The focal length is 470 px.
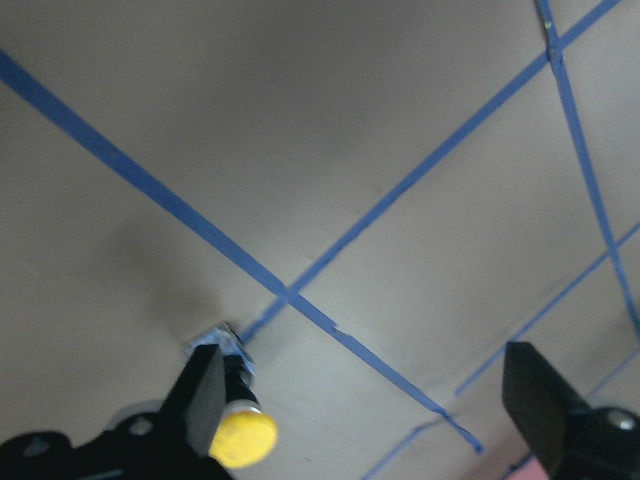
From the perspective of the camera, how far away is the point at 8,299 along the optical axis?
240 mm

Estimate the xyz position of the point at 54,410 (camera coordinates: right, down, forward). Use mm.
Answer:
(-167, 105, 284)

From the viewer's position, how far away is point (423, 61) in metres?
0.267

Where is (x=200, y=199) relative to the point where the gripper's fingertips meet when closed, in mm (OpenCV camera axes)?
(-81, -60, 96)

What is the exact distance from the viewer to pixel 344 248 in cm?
31.4

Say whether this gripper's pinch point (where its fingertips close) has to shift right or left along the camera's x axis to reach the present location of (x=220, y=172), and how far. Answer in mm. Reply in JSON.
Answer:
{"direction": "left", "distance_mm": 69}

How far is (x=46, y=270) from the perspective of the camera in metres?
0.241

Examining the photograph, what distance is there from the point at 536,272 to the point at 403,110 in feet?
0.745

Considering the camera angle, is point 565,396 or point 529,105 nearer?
point 565,396

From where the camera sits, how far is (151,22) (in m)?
0.204

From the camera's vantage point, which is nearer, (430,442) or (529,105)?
(529,105)

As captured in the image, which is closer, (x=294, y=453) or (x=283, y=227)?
(x=283, y=227)

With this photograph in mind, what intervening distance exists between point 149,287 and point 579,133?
32.3cm

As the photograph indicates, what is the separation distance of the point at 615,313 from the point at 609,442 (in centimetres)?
50.9

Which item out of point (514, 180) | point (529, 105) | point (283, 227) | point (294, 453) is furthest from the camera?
point (294, 453)

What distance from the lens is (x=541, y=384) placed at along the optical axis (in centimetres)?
11.7

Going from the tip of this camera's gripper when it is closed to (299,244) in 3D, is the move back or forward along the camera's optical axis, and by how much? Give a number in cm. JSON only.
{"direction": "forward", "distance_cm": 13.8}

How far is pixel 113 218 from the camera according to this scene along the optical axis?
24.1 centimetres

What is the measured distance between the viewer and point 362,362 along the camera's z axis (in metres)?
0.383

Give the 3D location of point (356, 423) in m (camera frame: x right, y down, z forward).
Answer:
(0.026, 0.167, 0.422)

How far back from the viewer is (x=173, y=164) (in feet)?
0.786

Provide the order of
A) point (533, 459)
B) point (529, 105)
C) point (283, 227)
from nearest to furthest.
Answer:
1. point (283, 227)
2. point (529, 105)
3. point (533, 459)

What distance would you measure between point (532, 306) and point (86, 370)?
0.377 meters

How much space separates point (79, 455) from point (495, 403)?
0.495 meters

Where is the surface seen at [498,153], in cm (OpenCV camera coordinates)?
(11.9, -6.0, 32.8)

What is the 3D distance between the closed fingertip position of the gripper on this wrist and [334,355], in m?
0.212

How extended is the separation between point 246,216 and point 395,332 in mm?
174
